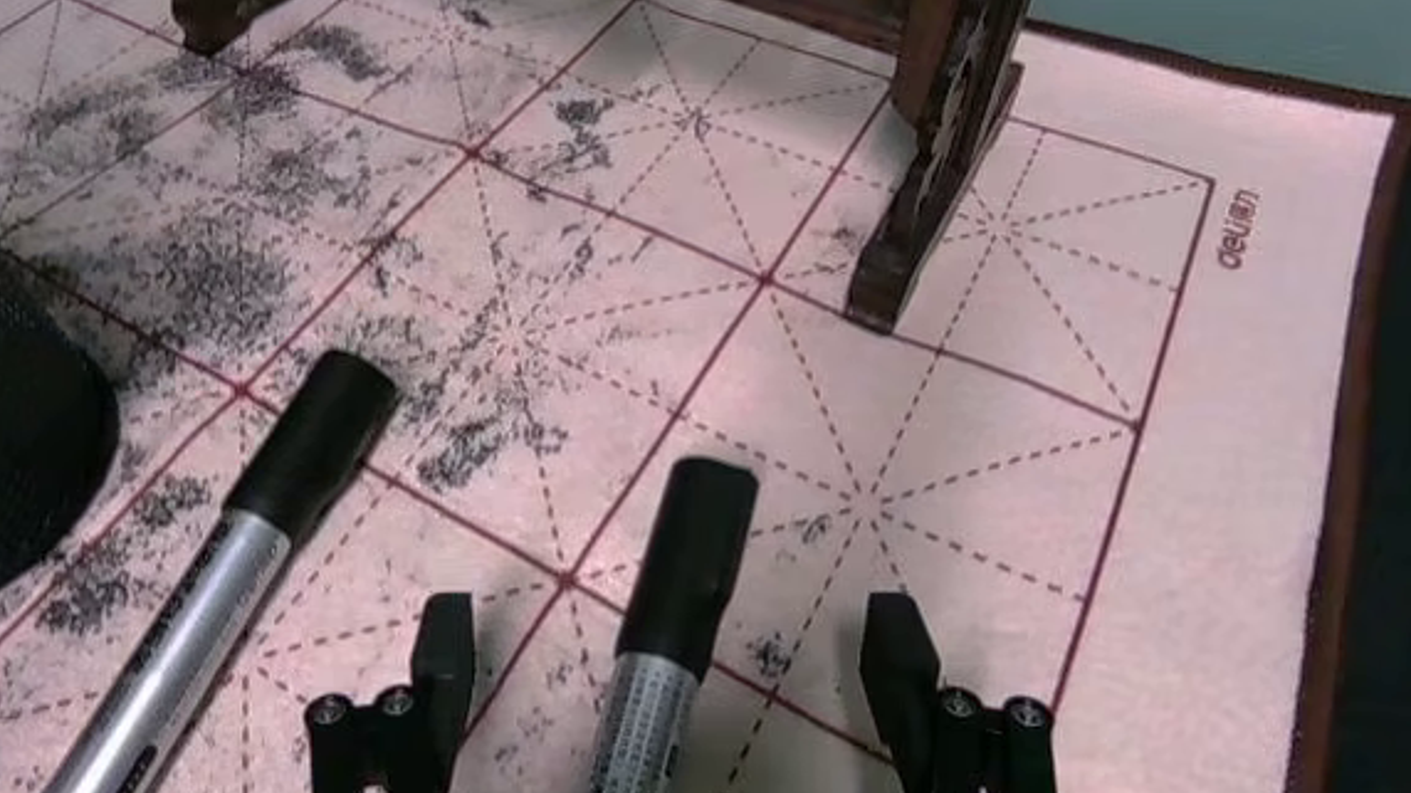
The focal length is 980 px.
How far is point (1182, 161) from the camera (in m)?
0.297
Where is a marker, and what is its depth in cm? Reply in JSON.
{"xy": [320, 440], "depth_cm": 22.7}
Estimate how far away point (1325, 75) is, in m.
0.320
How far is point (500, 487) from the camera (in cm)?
23.5
